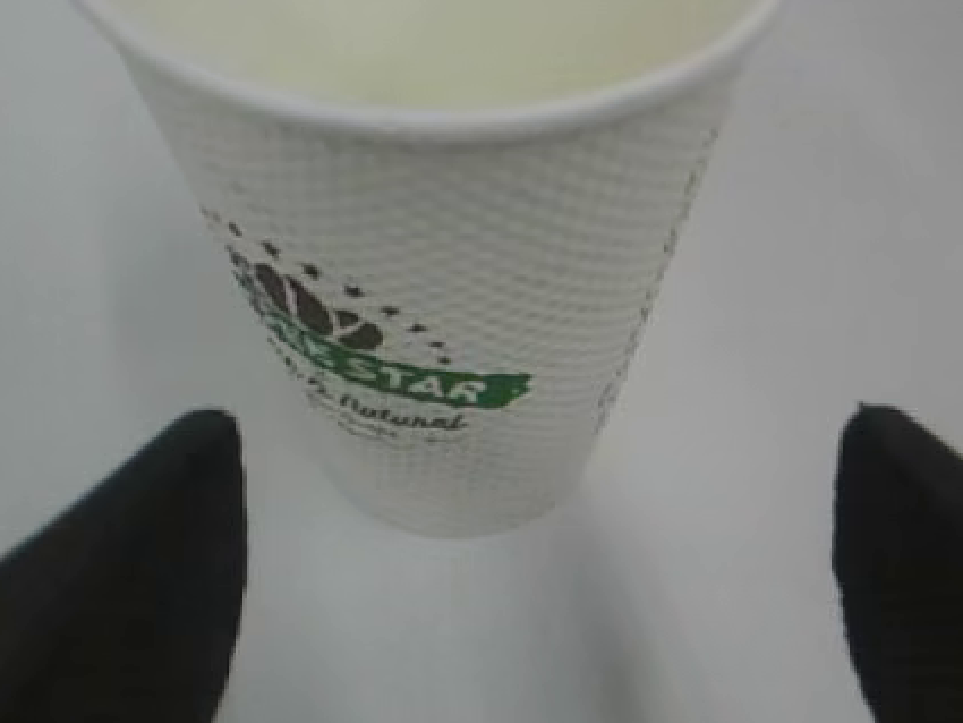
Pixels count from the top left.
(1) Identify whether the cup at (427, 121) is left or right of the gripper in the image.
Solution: Left.
